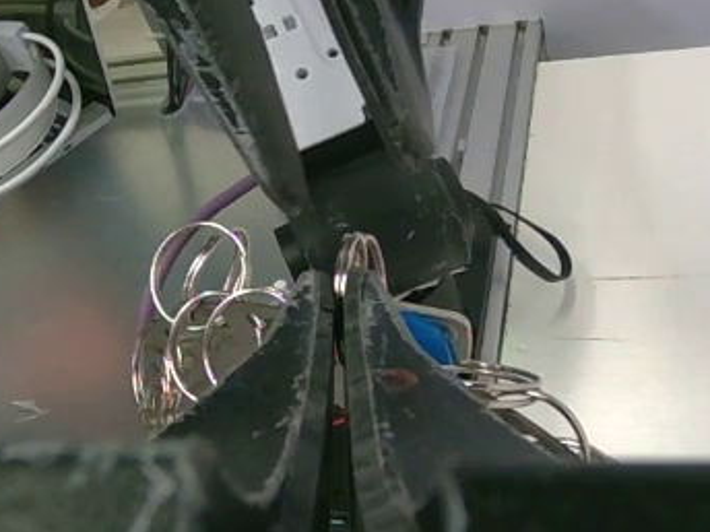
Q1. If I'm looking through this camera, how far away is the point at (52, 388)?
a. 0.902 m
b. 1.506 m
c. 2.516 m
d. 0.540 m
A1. d

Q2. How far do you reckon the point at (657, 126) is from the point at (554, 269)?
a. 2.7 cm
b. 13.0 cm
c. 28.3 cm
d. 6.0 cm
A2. b

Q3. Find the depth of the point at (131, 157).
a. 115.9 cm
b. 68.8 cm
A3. b

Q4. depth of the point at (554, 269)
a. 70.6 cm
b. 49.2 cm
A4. b

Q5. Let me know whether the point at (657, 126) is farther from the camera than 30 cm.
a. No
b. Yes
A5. b

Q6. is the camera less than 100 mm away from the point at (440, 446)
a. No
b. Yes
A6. b

